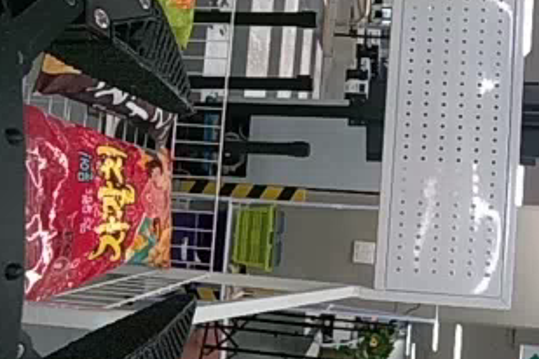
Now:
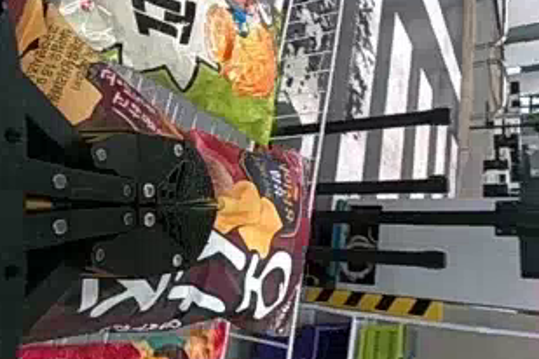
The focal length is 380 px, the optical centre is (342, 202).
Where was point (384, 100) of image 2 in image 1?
out of view
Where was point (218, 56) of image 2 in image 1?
out of view
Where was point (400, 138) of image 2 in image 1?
[267, 39]
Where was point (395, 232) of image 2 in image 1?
[264, 125]
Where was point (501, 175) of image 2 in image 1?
[361, 84]
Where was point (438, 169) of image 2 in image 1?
[303, 74]
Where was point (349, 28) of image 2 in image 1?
out of view
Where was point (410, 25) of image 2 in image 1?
out of view
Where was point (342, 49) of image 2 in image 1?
out of view
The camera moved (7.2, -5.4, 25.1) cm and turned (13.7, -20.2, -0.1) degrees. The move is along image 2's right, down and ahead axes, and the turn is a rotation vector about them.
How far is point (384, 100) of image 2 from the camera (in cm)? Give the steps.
In image 1: out of view, so can't triangulate
Depth by eye: about 331.7 cm
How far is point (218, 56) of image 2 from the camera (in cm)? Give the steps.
In image 1: out of view, so can't triangulate
Depth by eye: about 31.5 cm
